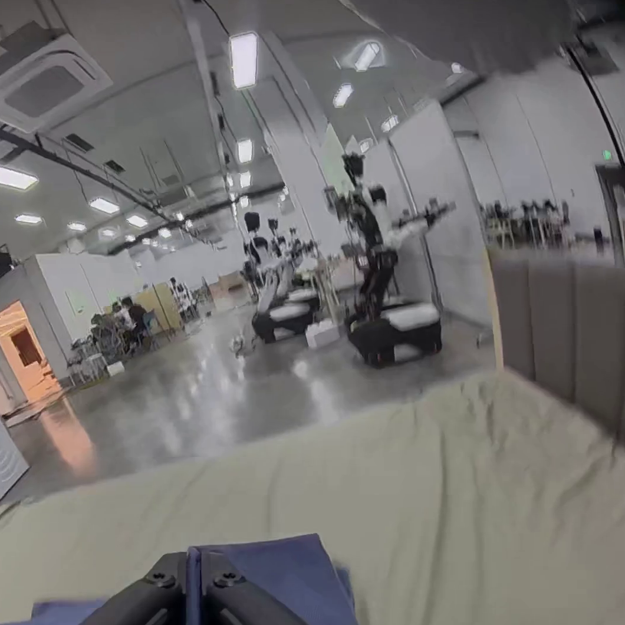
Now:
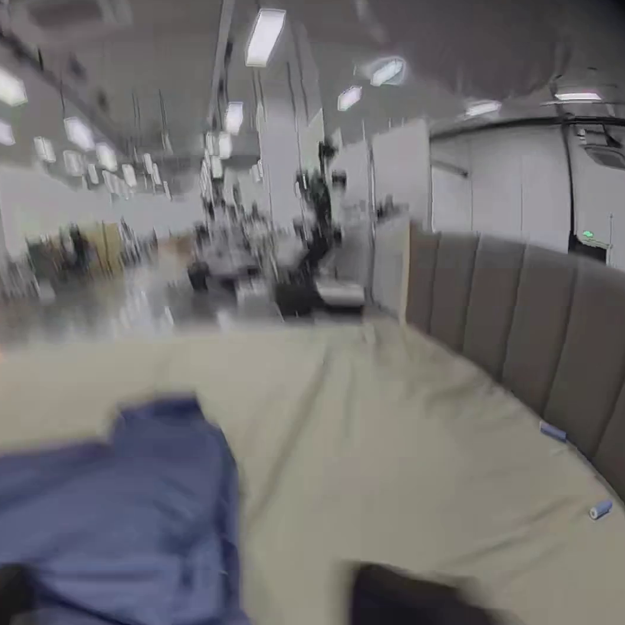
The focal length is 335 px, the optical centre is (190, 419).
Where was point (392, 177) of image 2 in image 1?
[419, 167]
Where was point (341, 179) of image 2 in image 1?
[380, 195]
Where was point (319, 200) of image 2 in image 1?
[364, 223]
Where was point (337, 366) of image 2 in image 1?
[457, 475]
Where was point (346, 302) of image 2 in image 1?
[421, 323]
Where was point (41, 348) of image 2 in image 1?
[130, 486]
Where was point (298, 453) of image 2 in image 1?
out of view
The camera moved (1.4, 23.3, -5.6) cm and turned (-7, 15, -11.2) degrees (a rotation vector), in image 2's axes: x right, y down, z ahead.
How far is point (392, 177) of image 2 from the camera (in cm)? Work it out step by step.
In image 1: (419, 167)
Lens distortion: too large to triangulate
Estimated depth ≈ 205.0 cm
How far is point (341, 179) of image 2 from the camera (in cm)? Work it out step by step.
In image 1: (380, 195)
Lens distortion: too large to triangulate
Estimated depth ≈ 175.1 cm
